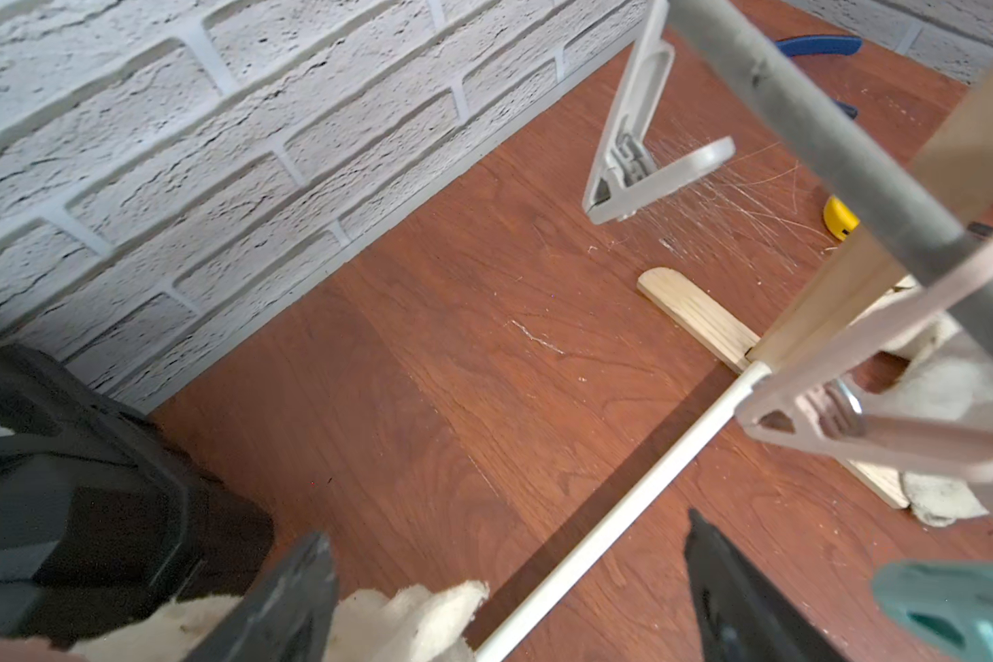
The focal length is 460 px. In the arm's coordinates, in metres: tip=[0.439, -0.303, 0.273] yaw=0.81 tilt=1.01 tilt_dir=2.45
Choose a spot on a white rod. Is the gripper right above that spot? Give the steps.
White rod: pixel (717, 415)
Where the gripper would land: (557, 563)
Offset right in the picture ≈ 0.117 m
Offset up in the picture ≈ 0.084 m
Picture right, in the arm's axes = (cos(yaw), sin(yaw)) = (cos(0.81), sin(0.81)) = (0.689, 0.724)
Picture up, in the arm's axes = (-sin(yaw), cos(yaw)) = (-0.724, 0.689)
Move = offset right × picture right + offset up × picture up = 0.117 × (0.689, 0.724) + 0.084 × (-0.724, 0.689) = (0.020, 0.143) m
Target = tip + move = (0.439, -0.303) + (0.020, 0.143) = (0.459, -0.160) m
Distance to move = √(0.020² + 0.143²) = 0.144 m
Lined up (within 0.02 m)? 0.144 ≥ 0.02, so no
